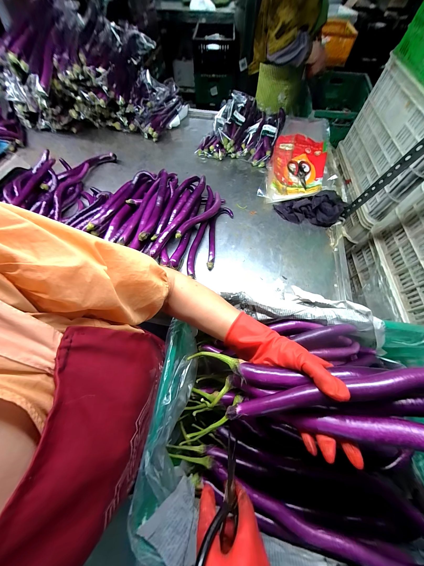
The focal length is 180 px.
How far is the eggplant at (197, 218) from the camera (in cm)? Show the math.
Edge pixels: (176, 238), (220, 196)
Actual size across the line of sight ≈ 20.2 cm
Size in pixels = √((220 − 176)² + (238 − 196)²) = 61 px
Distance from the camera = focal length × actual size ÷ size in pixels = 180 × 20.2 ÷ 61 = 59.6 cm
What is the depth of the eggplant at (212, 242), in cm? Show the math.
Edge pixels: (231, 210), (207, 269)
Actual size across the line of sight ≈ 21.6 cm
Size in pixels = √((231 − 207)² + (269 − 210)²) = 64 px
Distance from the camera = focal length × actual size ÷ size in pixels = 180 × 21.6 ÷ 64 = 60.8 cm
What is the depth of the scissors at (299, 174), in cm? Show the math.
Edge pixels: (287, 164), (306, 186)
Actual size across the line of sight ≈ 11.8 cm
Size in pixels = √((306 − 287)² + (186 − 164)²) = 29 px
Distance from the camera = focal length × actual size ÷ size in pixels = 180 × 11.8 ÷ 29 = 73.2 cm
